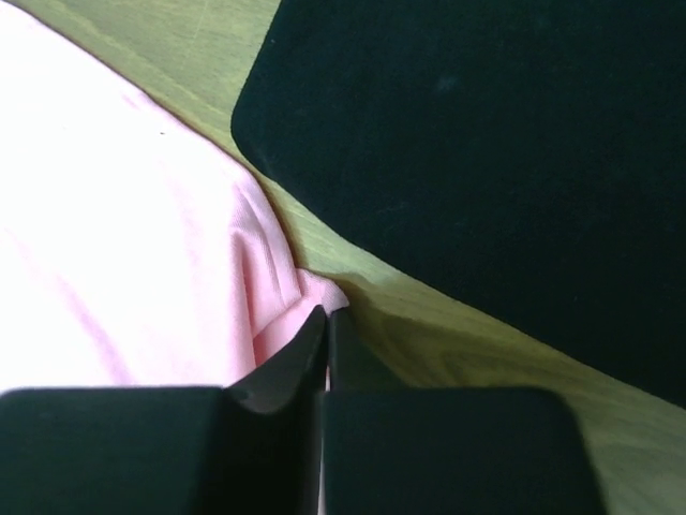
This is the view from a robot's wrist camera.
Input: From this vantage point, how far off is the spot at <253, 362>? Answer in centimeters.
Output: 17.6 cm
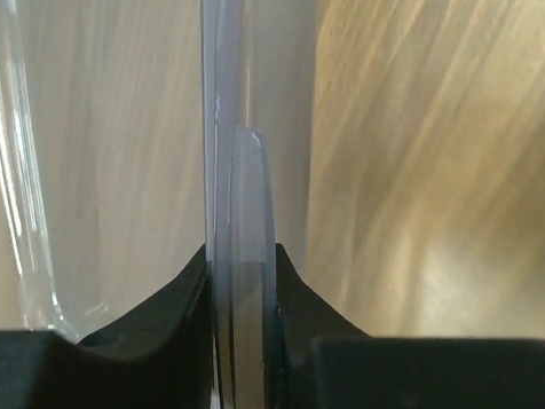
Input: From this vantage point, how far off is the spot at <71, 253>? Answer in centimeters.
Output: 32.0 cm
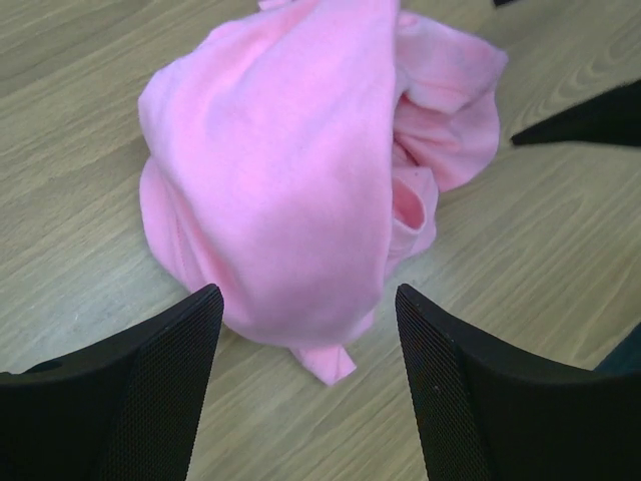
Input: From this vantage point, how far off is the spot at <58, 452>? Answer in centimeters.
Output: 6.2 cm
